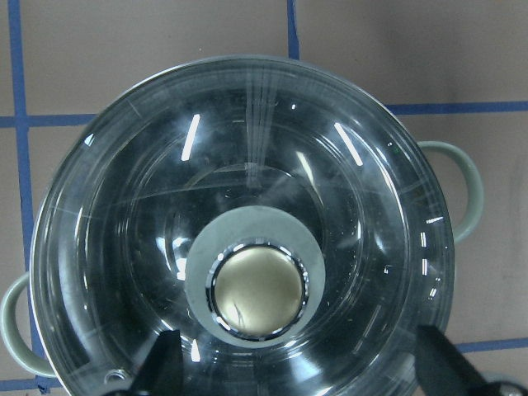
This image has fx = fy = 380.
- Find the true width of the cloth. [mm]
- not in view
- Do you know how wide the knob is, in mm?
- 38 millimetres
